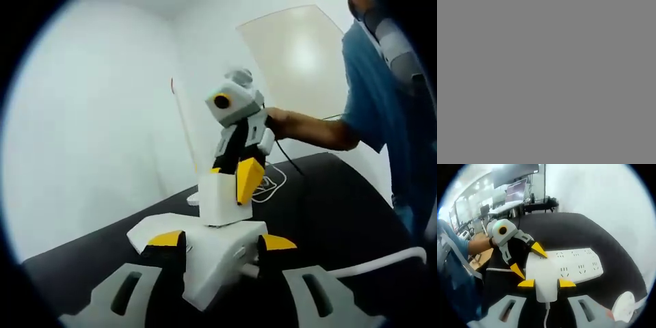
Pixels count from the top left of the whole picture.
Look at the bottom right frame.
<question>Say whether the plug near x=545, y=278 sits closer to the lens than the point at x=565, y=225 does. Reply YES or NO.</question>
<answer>YES</answer>
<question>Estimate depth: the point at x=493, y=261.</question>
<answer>about 0.206 m</answer>
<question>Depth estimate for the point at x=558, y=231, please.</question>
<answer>about 0.346 m</answer>
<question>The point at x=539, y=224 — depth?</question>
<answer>about 0.407 m</answer>
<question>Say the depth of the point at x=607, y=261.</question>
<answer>about 0.198 m</answer>
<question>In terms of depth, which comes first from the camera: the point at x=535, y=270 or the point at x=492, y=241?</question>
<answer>the point at x=535, y=270</answer>
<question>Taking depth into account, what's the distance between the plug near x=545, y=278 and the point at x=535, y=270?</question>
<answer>about 0.029 m</answer>
